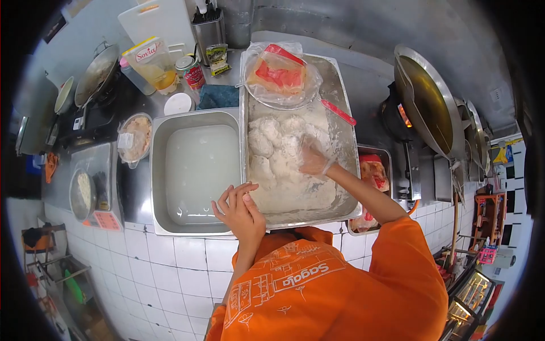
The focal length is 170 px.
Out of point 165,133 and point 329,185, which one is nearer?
point 165,133

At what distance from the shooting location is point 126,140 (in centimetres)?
42.1

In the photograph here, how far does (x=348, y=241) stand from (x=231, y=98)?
4.959 ft

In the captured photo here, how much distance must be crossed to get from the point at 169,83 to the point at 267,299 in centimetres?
71.8

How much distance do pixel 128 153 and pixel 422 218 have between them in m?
2.889

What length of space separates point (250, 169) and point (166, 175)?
25.9cm

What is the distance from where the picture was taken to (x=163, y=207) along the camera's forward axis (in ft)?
1.420

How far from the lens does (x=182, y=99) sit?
1.665ft

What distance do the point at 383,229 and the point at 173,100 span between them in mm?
726

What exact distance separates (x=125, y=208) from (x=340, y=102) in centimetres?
85.2

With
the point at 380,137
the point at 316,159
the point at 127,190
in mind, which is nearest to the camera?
the point at 316,159

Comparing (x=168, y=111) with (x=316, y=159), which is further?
(x=168, y=111)

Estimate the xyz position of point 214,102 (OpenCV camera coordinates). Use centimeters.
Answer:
(-19.8, -24.7, 54.1)

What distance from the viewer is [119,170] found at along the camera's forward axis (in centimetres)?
44.5

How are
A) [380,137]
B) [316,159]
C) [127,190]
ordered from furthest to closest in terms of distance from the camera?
1. [380,137]
2. [127,190]
3. [316,159]

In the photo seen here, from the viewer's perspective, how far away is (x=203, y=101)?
0.532 metres

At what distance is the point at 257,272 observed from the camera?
0.942 ft

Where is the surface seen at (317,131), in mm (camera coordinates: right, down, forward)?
(151, -141, 549)

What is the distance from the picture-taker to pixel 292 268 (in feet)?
0.872

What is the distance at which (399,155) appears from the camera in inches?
25.61

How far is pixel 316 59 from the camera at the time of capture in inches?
19.50

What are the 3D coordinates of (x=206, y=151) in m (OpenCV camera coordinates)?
(-0.191, -0.066, 0.478)

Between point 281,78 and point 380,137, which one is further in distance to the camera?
point 380,137
